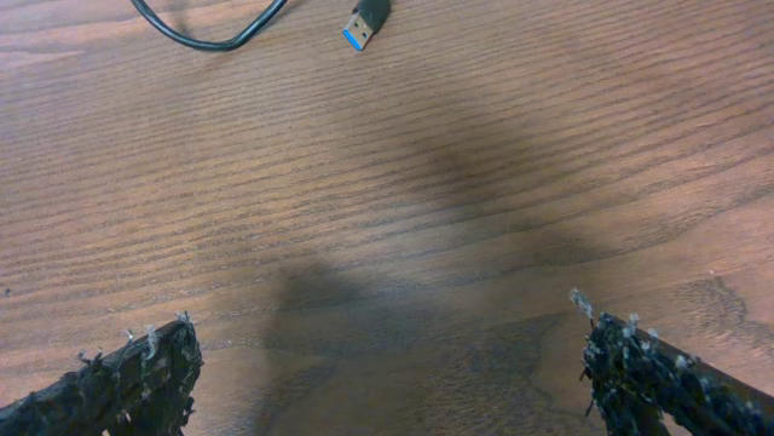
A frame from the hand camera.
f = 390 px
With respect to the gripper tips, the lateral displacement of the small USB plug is 1 cm left.
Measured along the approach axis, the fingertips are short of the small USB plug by 14 cm.
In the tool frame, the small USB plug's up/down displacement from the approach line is 8 cm up.
